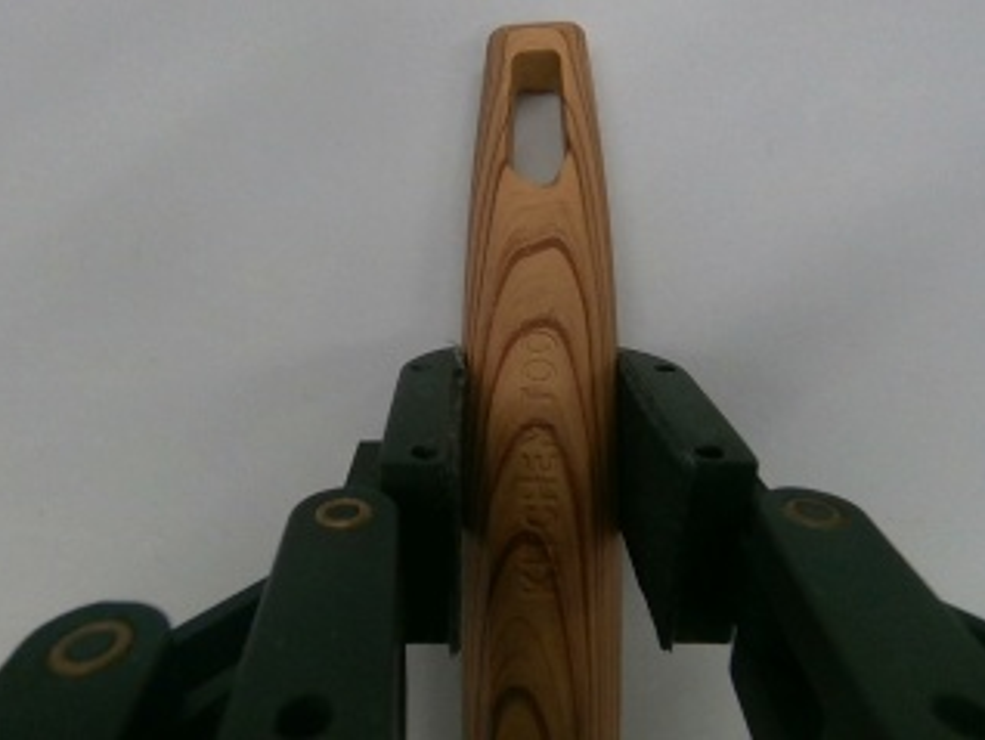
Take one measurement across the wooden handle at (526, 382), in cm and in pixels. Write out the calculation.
Actual span ≈ 1.9 cm
Edges: (469, 382), (611, 382)
Span in the image = 611 - 469 = 142 px
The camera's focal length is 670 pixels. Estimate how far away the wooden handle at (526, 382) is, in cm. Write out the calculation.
Distance = focal length · actual span / span in the image = 670 · 1.9 / 142 = 9.0 cm
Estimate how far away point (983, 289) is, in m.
0.109
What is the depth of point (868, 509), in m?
0.107
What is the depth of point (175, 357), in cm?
10.9
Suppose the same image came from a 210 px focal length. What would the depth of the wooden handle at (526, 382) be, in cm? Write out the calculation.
Distance = focal length · actual span / span in the image = 210 · 1.9 / 142 = 2.8 cm
